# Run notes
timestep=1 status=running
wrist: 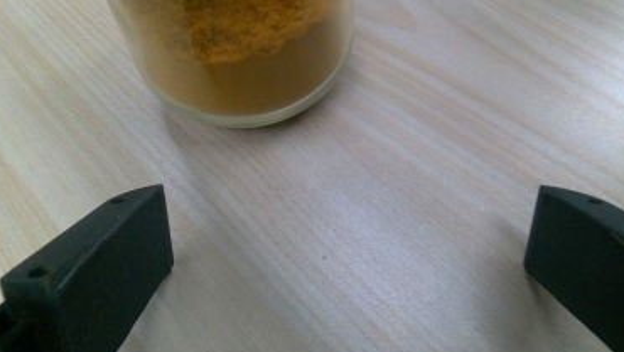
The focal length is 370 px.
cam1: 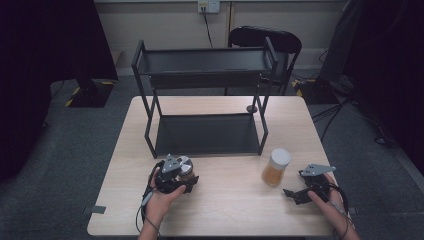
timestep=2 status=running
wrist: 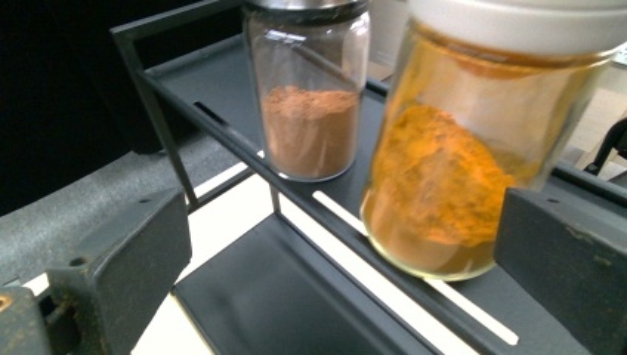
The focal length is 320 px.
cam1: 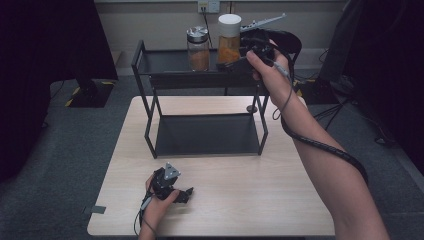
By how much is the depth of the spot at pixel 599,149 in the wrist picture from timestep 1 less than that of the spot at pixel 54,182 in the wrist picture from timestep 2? 106.3 cm
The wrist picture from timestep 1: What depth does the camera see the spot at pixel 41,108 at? 16.7 cm
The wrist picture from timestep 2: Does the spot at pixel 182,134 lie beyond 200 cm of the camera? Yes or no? no
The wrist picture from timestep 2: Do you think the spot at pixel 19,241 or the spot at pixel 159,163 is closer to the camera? the spot at pixel 19,241
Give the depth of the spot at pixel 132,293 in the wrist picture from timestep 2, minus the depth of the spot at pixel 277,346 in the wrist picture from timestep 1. -5.5 cm
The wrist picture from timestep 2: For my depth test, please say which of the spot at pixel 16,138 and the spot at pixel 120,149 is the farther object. the spot at pixel 120,149
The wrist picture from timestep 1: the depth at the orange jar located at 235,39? 11.8 cm
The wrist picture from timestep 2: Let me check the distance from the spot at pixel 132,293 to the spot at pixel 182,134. 160.2 cm
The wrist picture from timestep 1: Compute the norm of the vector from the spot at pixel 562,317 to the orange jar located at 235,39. 14.3 cm
